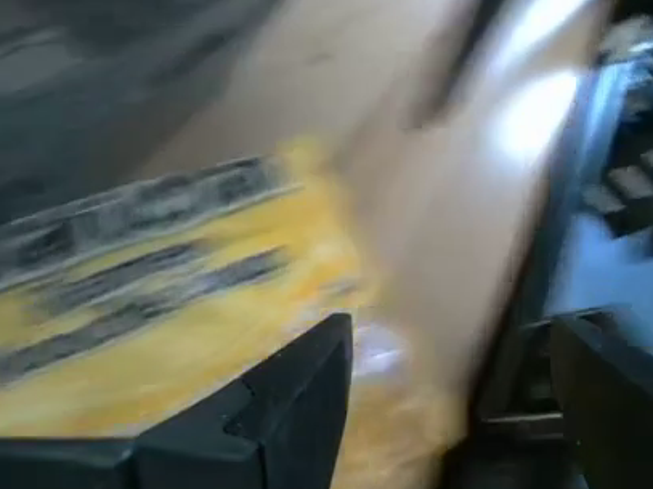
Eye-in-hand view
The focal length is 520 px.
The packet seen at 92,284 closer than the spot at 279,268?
Yes.

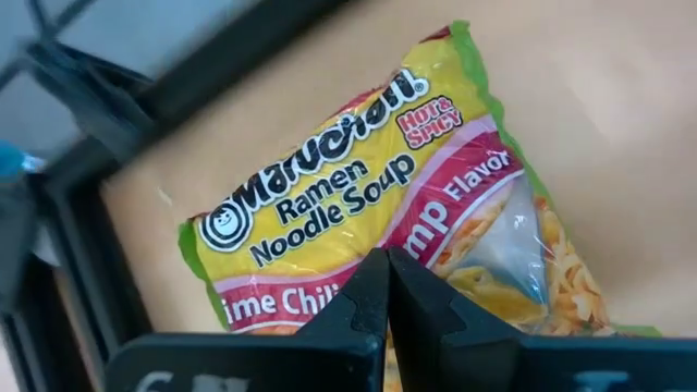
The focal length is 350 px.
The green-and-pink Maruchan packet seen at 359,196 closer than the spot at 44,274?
Yes.

